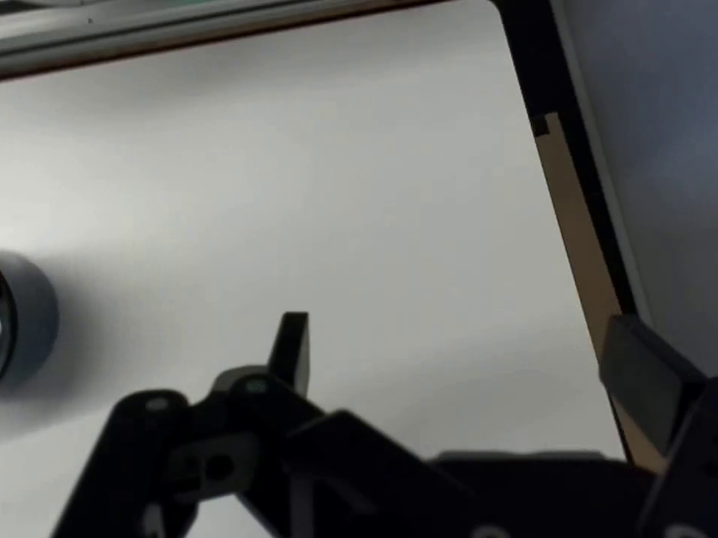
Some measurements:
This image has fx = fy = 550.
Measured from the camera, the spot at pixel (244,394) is 11.2 cm away.
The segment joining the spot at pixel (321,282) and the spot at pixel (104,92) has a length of 19.9 cm.
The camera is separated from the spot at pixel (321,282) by 40.6 cm.
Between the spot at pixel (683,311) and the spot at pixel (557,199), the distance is 36.3 cm.
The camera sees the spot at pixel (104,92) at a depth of 37.3 cm.
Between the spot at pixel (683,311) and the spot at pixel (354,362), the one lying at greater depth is the spot at pixel (683,311).
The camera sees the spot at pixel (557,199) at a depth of 128.9 cm.
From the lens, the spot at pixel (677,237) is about 115.7 cm away.
